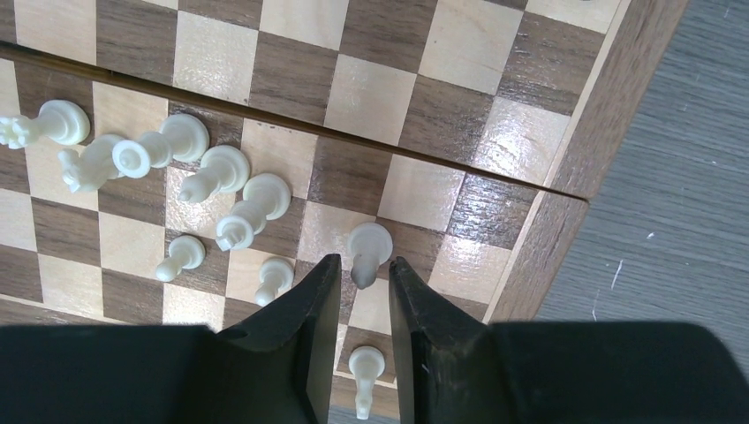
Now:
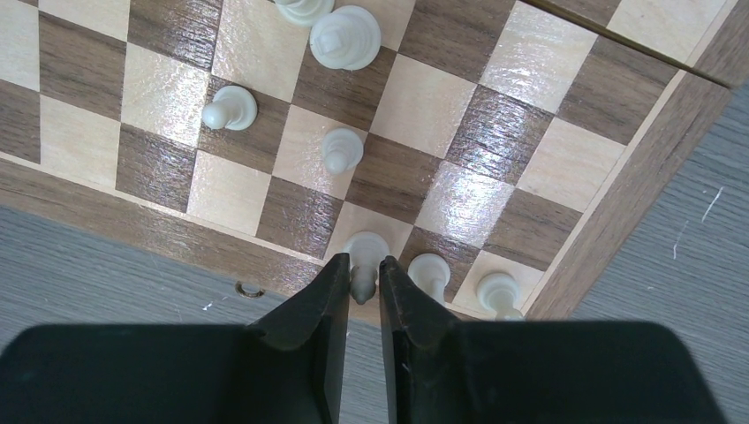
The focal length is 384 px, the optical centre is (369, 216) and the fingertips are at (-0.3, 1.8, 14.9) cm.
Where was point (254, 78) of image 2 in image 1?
[199, 227]
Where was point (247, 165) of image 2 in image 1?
[205, 291]
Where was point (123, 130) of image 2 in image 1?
[104, 273]
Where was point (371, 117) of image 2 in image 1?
[295, 248]
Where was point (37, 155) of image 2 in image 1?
[40, 297]
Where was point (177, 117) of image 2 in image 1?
[145, 261]
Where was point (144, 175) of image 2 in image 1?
[125, 304]
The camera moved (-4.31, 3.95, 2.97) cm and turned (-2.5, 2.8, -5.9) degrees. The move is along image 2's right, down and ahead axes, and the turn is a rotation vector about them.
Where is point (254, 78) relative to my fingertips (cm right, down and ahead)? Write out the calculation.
In image 1: (199, 227)
Lens distortion: small
With the camera's turn undone = (199, 227) rotated by (2.5, -2.8, 5.9) degrees = (177, 191)
Shift in y = 191 - 78 = 113 px
Pixels from centre = 191 - 216 = -25 px
Depth = (focal length * move down - pixels from centre * move ahead) / shift = (384 * 3.95 - (-25) * 2.97) / 113 = (1516.8 - (-74.25)) / 113 = 1591.05 / 113 = 14.1 cm
Right of the camera = (x - centre x) * depth / focal length = (254 - 369) * 14.1 / 384 = -4.2 cm
Down from the camera = (y - centre y) * depth / focal length = (78 - 216) * 14.1 / 384 = -5.1 cm
From the fingertips = (right, down, depth) - fingertips = (-4.2, -5.1, 14.1) - (-0.3, 1.8, 14.9) = (-3.9, -6.9, -0.8) cm
Between the fingers? no
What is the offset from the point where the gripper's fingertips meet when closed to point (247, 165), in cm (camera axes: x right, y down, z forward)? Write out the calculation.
In image 1: (205, 291)
Lens distortion: small
With the camera's turn undone = (205, 291) rotated by (2.5, -2.8, 5.9) degrees = (177, 257)
Shift in y = 257 - 165 = 92 px
Pixels from centre = 257 - 216 = 41 px
Depth = (focal length * move down - pixels from centre * move ahead) / shift = (384 * 3.95 - 41 * 2.97) / 92 = (1516.8 - 121.77) / 92 = 1395.03 / 92 = 15.2 cm
Right of the camera = (x - centre x) * depth / focal length = (247 - 369) * 15.2 / 384 = -4.8 cm
Down from the camera = (y - centre y) * depth / focal length = (165 - 216) * 15.2 / 384 = -2.0 cm
From the fingertips = (right, down, depth) - fingertips = (-4.8, -2.0, 15.2) - (-0.3, 1.8, 14.9) = (-4.5, -3.8, 0.3) cm
Between the fingers? no
